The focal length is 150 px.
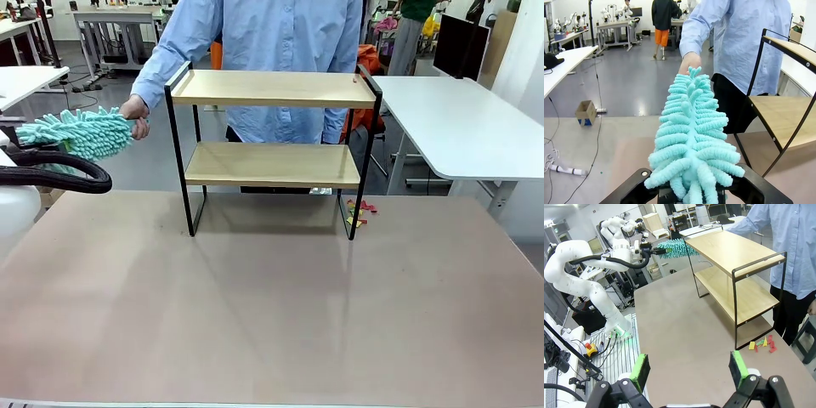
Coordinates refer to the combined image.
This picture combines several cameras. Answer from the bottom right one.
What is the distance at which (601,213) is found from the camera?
4.299 m

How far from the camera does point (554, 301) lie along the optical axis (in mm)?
3116

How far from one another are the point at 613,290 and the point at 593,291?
1771 mm

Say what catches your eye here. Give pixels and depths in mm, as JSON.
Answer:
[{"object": "shelf", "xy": [731, 251], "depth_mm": 463}]

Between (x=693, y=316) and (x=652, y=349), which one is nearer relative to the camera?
(x=652, y=349)

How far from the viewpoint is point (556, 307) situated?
3.129 meters

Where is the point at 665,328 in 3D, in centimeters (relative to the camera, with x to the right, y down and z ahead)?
(-7.2, 10.0, 77.2)

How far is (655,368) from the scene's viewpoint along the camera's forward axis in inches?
24.43

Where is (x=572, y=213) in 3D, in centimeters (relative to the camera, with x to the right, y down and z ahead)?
(-373.8, -334.0, 363.6)

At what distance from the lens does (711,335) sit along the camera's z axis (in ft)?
2.168

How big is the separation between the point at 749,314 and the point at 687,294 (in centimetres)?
49.1

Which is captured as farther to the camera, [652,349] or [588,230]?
[588,230]

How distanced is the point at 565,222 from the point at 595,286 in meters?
5.266

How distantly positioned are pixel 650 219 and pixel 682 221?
2933mm

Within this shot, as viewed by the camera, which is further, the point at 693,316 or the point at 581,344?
the point at 581,344

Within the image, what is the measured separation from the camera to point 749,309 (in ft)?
1.635

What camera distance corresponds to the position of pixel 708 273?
72.9cm

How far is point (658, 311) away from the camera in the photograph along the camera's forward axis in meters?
0.893
